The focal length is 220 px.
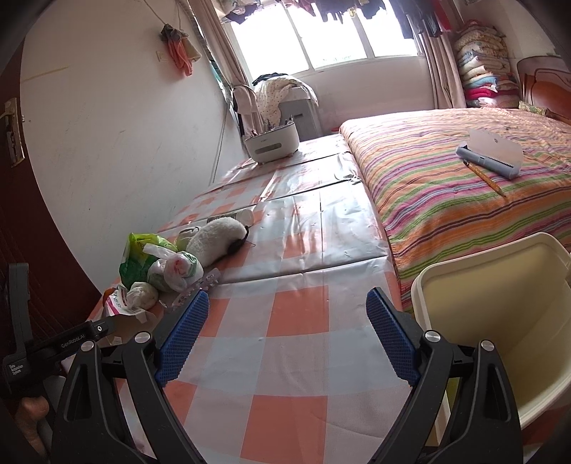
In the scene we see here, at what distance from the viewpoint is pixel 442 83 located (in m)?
1.578

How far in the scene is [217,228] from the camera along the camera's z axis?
0.312m

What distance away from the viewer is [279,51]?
1.955m

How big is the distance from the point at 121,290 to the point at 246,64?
2.796 m

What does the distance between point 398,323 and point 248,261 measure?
0.240m

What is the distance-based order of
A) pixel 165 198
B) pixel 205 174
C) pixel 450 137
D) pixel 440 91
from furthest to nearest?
1. pixel 440 91
2. pixel 205 174
3. pixel 165 198
4. pixel 450 137

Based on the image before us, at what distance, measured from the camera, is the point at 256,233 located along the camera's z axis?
354 millimetres

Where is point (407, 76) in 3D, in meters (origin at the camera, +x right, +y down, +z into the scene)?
(1.454, -1.897, 1.822)

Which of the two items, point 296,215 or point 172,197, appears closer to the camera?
point 296,215

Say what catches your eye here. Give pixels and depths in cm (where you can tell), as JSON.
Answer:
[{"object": "bed", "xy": [464, 185], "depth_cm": 25.7}, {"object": "bin", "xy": [499, 314]}]

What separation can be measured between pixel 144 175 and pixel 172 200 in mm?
182

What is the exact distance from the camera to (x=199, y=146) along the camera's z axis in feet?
3.653

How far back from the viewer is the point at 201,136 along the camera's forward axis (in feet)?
3.738

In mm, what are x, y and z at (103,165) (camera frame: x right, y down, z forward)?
(-649, -244, 546)

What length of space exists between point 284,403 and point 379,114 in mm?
2804

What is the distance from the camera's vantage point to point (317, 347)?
15.6cm

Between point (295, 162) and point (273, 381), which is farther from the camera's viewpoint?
point (295, 162)

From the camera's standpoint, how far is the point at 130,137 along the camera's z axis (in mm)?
662
